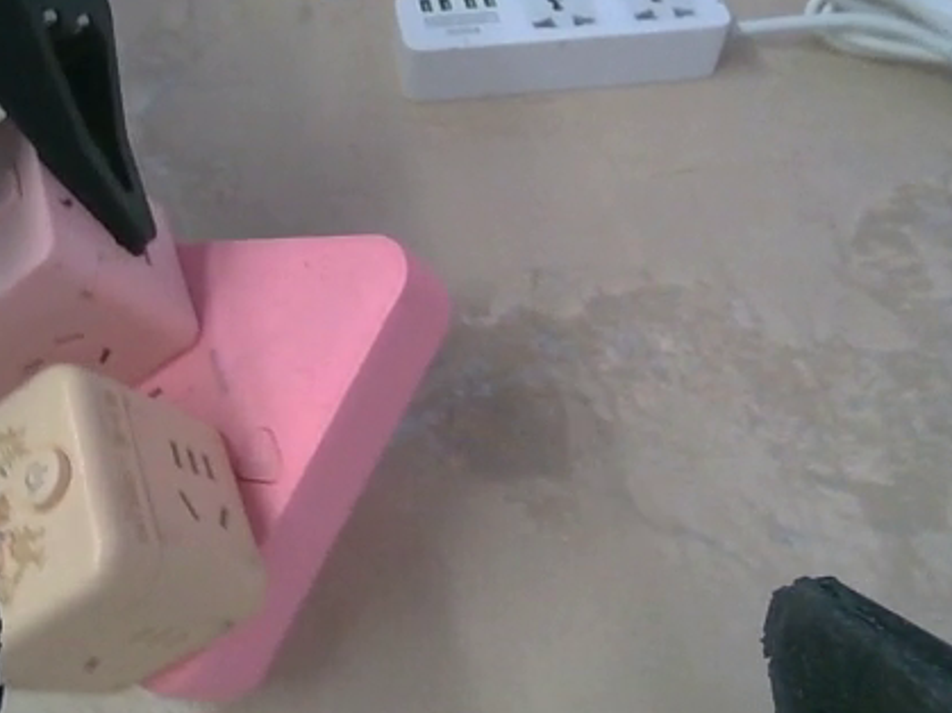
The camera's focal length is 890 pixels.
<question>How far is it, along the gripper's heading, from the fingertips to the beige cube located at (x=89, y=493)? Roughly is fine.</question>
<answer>0.08 m.</answer>
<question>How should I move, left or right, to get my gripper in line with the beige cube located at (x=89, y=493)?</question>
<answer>Left.</answer>
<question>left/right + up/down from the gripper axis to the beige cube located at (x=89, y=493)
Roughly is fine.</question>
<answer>Left by 0.06 m / down by 0.04 m.</answer>
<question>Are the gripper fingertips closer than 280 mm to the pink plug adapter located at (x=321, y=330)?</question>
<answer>Yes.</answer>
